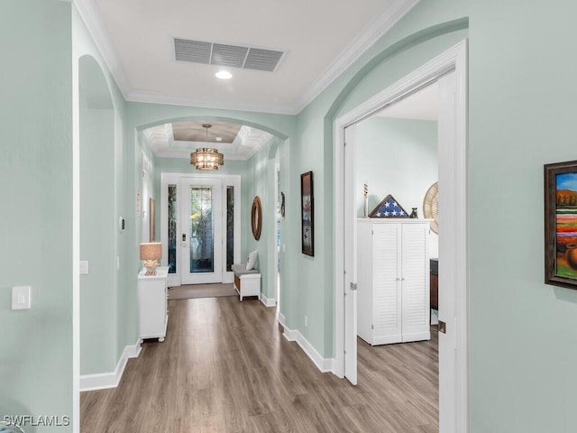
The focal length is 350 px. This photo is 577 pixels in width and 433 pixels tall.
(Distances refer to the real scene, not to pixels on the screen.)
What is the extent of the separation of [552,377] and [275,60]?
8.97ft

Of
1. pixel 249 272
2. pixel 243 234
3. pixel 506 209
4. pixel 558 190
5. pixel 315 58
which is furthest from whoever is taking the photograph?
pixel 243 234

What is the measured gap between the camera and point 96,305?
3143 mm

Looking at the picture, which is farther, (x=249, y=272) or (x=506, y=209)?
(x=249, y=272)

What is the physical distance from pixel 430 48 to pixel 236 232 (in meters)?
6.20

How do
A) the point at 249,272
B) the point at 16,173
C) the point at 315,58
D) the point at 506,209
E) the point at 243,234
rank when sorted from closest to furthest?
the point at 506,209, the point at 16,173, the point at 315,58, the point at 249,272, the point at 243,234

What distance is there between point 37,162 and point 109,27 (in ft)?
3.80

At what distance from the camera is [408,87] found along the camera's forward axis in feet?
7.32

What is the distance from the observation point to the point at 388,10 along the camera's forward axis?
221cm

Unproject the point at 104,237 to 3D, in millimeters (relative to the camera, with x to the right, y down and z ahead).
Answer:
(-1632, 188, 3135)

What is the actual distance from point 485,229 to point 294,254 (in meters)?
2.81

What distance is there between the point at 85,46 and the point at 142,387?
272cm

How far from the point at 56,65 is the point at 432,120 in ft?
14.6

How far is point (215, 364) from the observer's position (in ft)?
11.7

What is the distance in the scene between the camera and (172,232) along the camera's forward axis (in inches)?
295

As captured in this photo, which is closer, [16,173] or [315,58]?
[16,173]

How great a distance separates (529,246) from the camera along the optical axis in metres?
1.39

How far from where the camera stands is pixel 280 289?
4.74 meters

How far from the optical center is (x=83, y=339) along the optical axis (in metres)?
3.12

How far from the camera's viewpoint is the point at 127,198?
3705 mm

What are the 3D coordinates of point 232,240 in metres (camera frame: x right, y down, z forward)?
(-1.24, 0.52, 7.78)

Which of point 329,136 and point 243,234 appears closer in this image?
point 329,136

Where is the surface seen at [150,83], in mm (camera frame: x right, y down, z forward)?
(-1348, -1296, 3451)
